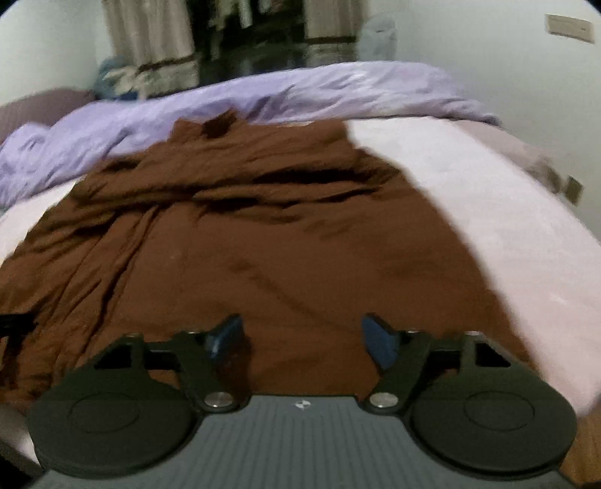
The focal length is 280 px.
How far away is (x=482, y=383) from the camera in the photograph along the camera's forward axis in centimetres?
5.4

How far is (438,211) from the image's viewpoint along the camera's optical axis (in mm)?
230

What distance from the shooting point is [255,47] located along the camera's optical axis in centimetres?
259.4

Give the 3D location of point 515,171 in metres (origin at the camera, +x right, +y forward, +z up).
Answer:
(0.334, 0.333, 0.126)

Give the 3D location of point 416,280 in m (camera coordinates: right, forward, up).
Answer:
(0.075, 0.176, -0.019)

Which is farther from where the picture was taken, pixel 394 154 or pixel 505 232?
pixel 394 154

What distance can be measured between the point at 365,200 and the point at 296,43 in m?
3.341

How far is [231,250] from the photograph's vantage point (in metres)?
0.216

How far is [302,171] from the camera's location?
0.280 meters

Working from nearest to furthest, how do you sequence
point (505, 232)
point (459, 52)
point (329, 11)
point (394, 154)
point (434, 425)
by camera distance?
point (434, 425) → point (505, 232) → point (394, 154) → point (459, 52) → point (329, 11)

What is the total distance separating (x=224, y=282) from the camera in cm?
19.0

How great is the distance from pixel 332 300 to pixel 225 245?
0.101m

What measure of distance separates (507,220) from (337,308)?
22.4cm

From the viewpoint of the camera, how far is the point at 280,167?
27.9 cm

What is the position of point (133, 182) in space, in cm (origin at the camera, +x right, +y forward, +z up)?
(-21.2, 29.6, 8.7)

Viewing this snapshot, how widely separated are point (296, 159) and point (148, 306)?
0.665 feet

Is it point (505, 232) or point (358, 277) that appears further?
point (505, 232)

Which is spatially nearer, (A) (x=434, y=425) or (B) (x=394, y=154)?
(A) (x=434, y=425)

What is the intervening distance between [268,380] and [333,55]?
8.743ft

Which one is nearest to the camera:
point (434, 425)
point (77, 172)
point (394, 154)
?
point (434, 425)

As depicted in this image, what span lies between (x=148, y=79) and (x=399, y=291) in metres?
2.639

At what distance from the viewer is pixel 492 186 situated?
0.300 meters

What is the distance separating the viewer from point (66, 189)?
1.631 feet
